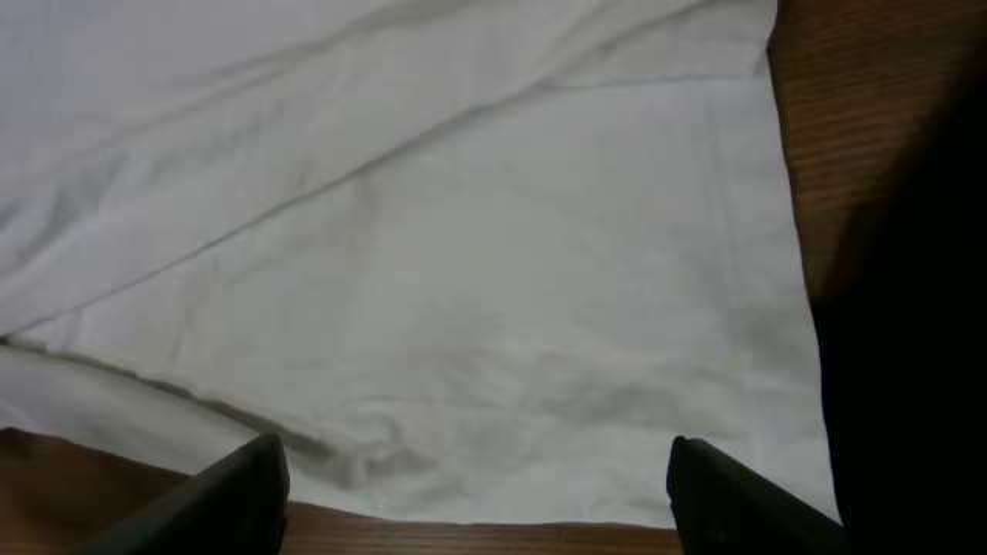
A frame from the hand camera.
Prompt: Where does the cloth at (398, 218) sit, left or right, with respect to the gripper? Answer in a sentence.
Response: In the photo, the cloth is found to the left of the gripper.

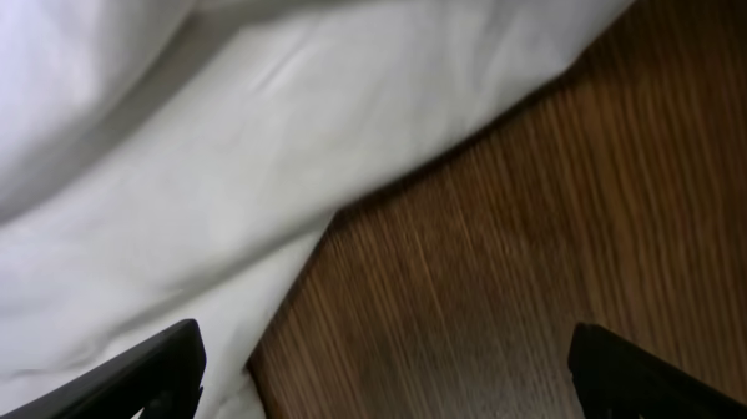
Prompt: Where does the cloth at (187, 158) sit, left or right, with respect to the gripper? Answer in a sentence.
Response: In the photo, the cloth is found to the left of the gripper.

